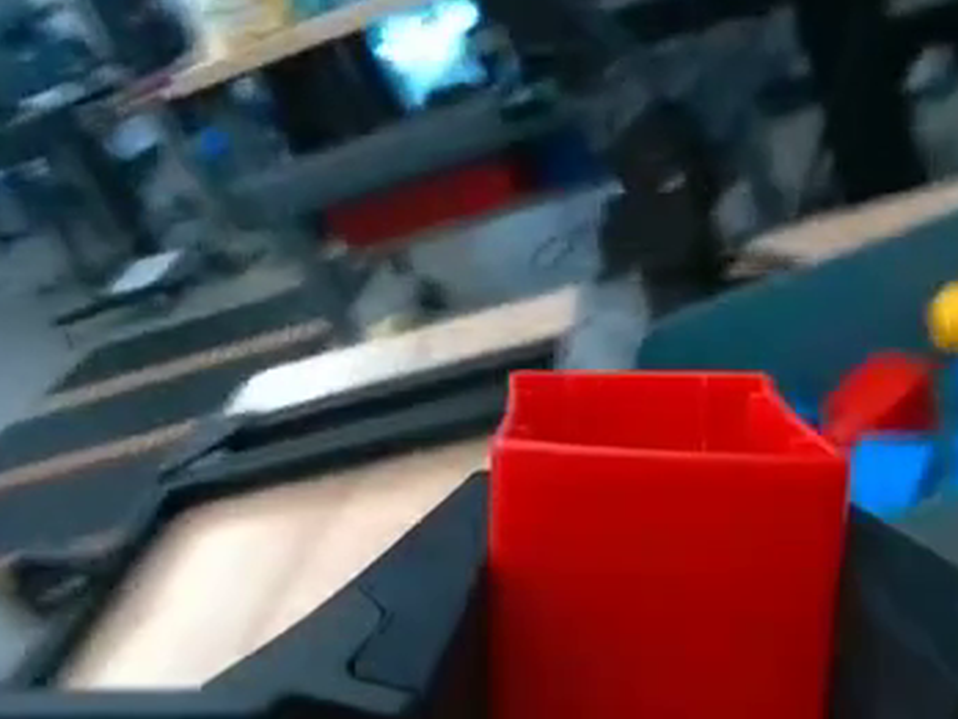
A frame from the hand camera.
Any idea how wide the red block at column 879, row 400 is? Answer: 47 mm
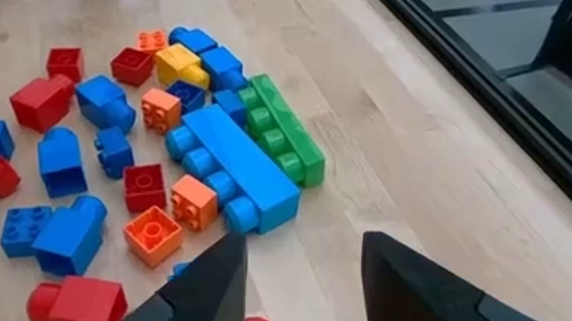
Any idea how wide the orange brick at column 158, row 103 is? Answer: 37 mm
